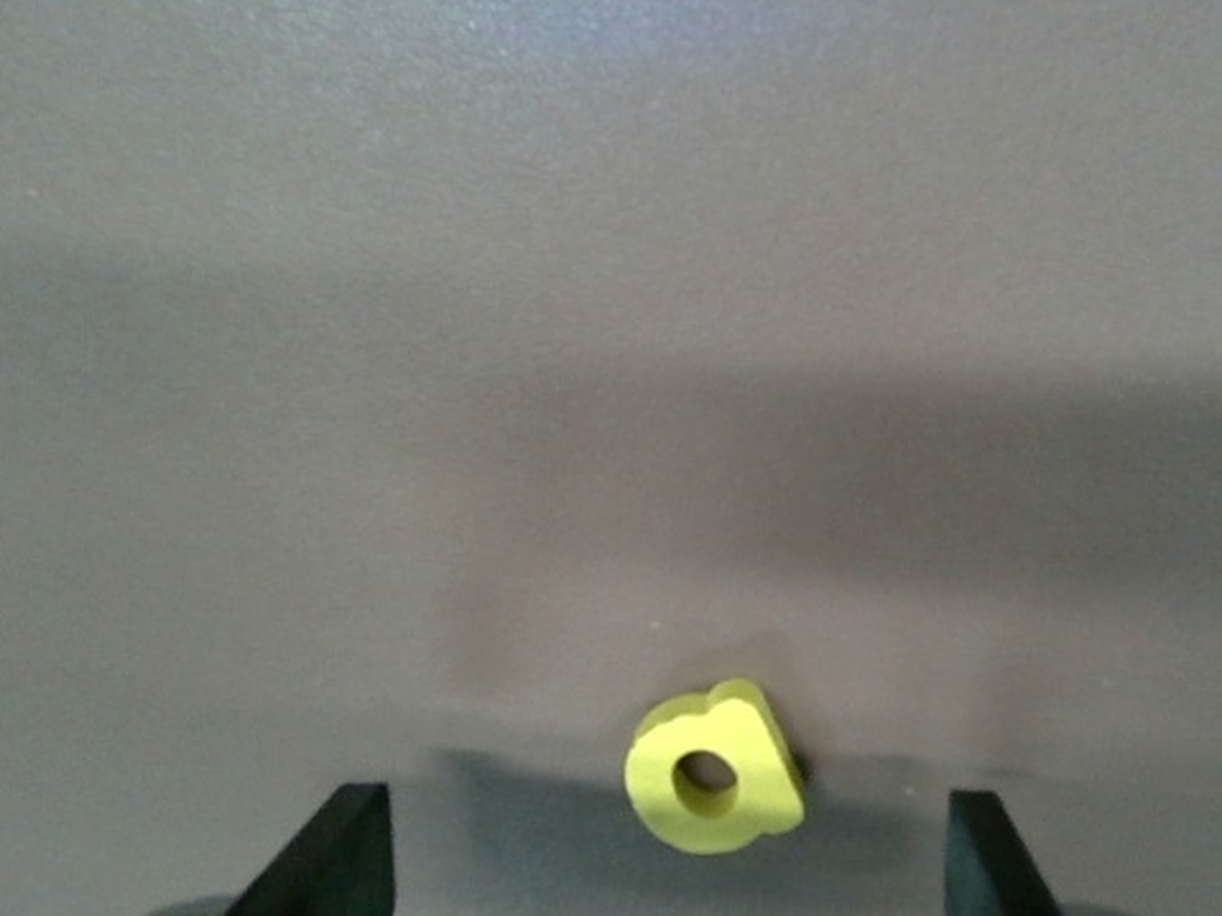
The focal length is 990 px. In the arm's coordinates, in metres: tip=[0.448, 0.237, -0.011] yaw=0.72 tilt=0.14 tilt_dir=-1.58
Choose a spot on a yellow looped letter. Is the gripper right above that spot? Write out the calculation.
Yellow looped letter: at (715, 774)
Going straight down, the gripper lands at: (678, 817)
Error right in the picture ≈ 0.007 m
Error up in the picture ≈ 0.010 m
Picture right, in the arm's axes = (cos(yaw), sin(yaw)) = (cos(0.72), sin(0.72)) = (0.752, 0.659)
Picture up, in the arm's axes = (-sin(yaw), cos(yaw)) = (-0.659, 0.752)
Move = error right * picture right + error up * picture up = 0.007 * (0.752, 0.659) + 0.010 * (-0.659, 0.752) = (-0.001, 0.012) m
Goal = tip + move = (0.448, 0.237) + (-0.001, 0.012) = (0.447, 0.249) m
Length of the move = sqrt((-0.001)^2 + 0.012^2) = 0.012 m
Lined up (within 0.02 m)? 0.012 < 0.02, so yes
